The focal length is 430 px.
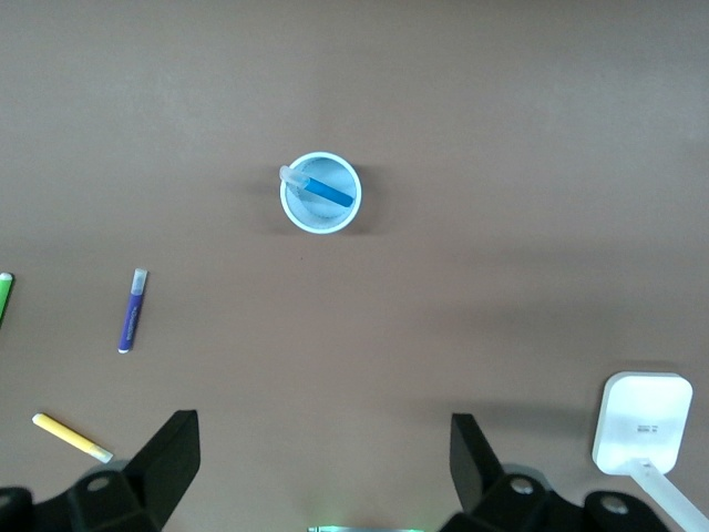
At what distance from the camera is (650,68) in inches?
20.69

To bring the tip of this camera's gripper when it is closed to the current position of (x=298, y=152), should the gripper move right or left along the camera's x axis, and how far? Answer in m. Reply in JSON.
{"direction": "left", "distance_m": 0.066}

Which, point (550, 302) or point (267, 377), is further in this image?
point (267, 377)

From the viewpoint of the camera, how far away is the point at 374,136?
21.83 inches

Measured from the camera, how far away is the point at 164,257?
602 mm

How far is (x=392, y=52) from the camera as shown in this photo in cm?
52.9

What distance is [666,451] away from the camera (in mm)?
634

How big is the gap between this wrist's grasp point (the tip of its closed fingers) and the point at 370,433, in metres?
0.536

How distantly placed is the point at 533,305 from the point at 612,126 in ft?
0.830

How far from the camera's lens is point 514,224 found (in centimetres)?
57.7

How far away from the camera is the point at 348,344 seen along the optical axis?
0.626 m

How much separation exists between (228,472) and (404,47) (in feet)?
2.224

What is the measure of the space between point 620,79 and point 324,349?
528 mm

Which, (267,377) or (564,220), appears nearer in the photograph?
(564,220)

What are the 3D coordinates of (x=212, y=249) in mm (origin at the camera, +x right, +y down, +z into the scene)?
(-202, -25, 597)

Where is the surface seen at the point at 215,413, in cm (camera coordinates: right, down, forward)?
(-21.9, 22.6, 66.0)

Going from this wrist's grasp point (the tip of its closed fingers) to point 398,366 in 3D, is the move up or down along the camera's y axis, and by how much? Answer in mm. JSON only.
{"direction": "down", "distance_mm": 85}

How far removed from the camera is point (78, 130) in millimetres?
563

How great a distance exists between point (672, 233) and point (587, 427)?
0.309 m

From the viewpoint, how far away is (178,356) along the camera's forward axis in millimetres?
639

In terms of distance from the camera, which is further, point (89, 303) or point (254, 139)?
point (89, 303)

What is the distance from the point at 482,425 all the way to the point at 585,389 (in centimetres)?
16.1

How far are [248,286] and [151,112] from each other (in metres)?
0.262

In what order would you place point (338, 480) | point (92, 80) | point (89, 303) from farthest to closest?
point (338, 480) > point (89, 303) > point (92, 80)

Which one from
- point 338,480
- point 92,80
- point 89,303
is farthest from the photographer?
point 338,480

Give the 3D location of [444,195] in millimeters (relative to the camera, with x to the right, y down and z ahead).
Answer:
(116, -96, 570)

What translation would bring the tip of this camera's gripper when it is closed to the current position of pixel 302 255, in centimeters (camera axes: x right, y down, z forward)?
(-6.4, -7.7, 43.2)
